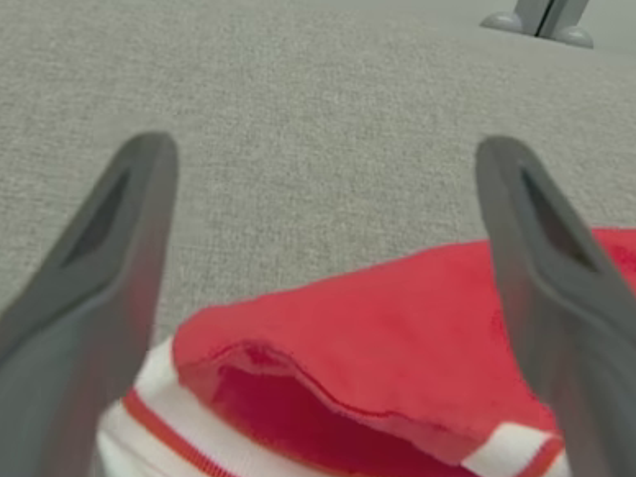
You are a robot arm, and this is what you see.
> Depth-wise, pixel (x=487, y=415) or pixel (x=72, y=364): which comes first?
Pixel (x=72, y=364).
> Assess if pixel (x=223, y=168) is at a larger distance from the camera than pixel (x=268, y=410).
Yep.
> Is it pixel (x=463, y=449) or pixel (x=364, y=69) that's closer to the camera?
Pixel (x=463, y=449).
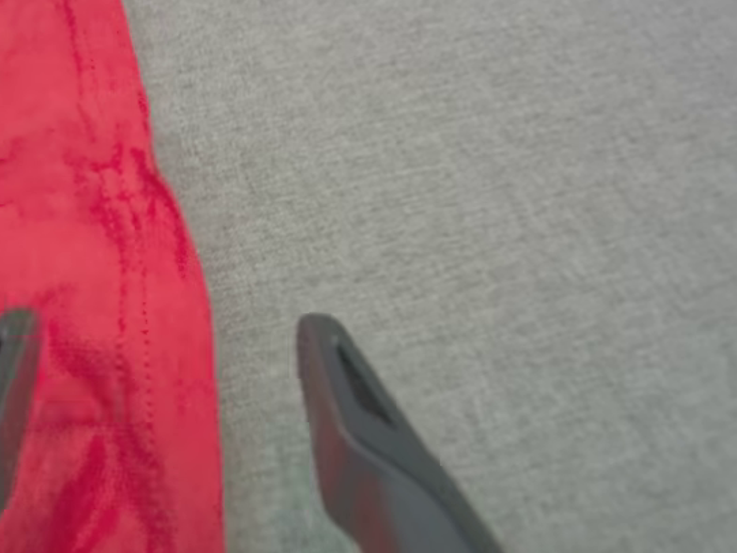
> Depth-wise, pixel (x=255, y=230) or pixel (x=315, y=523): which comes first?
Pixel (x=315, y=523).
> Assess if pixel (x=346, y=34) is at a larger distance from the camera than pixel (x=589, y=279).
Yep.
> Is it pixel (x=117, y=311) or pixel (x=262, y=243) that's closer to the camera?
Pixel (x=117, y=311).
